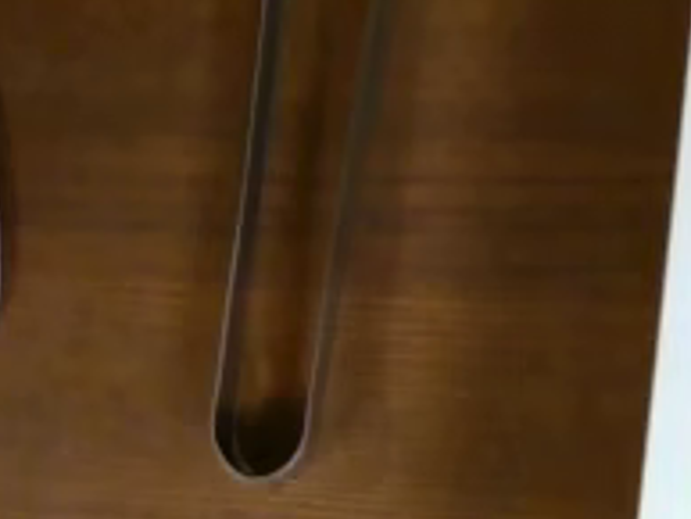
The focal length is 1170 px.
The actual distance between the point at (220, 431) and the point at (19, 245) is close to 67 mm.
Along the camera's viewing axis, the point at (563, 184) is 270 mm out.
Measured point to point, the point at (442, 288) and the point at (467, 55) are 58 mm apart.
The camera's distance to the point at (442, 288) comes out to 271 mm.
The camera's distance to the point at (467, 55) comes out to 281 mm.
Relative to the camera, the point at (19, 245) sits at a depth of 293 mm.
